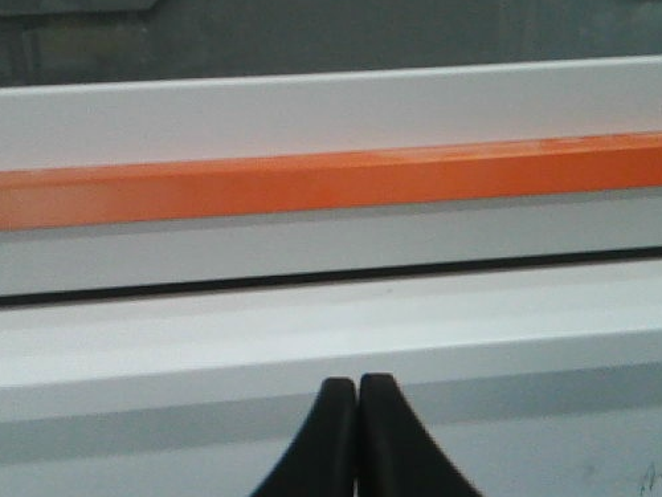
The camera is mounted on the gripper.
Prompt: If I wanted my jaws lined up with the orange bar, how far would I slide sideways, in inches?
Response: left 5.8

Prompt: How far must the end effector move forward until its tips are level with the orange bar, in inches?
Response: 7.4

